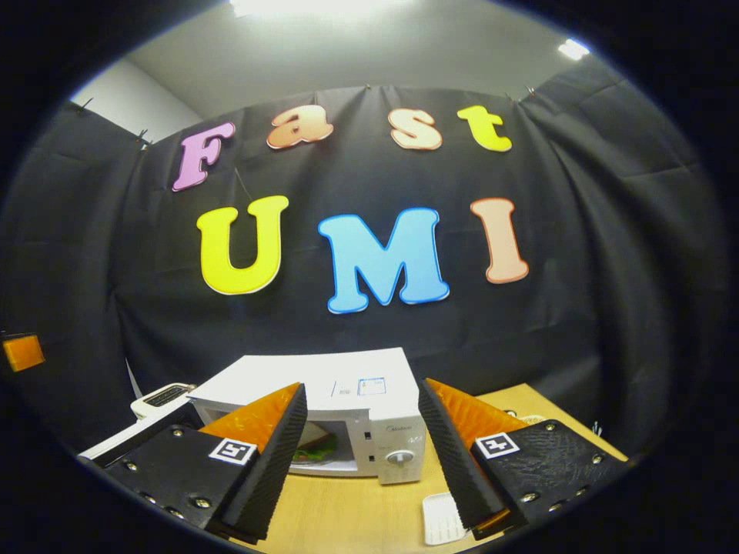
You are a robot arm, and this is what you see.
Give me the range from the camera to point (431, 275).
70 cm.
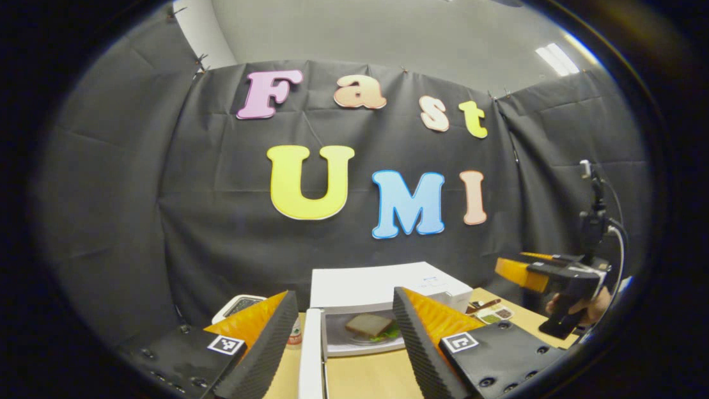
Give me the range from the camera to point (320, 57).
174 cm.
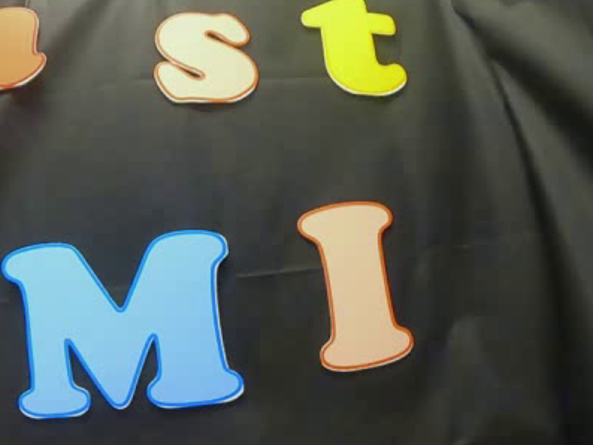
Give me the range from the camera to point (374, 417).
73 cm.
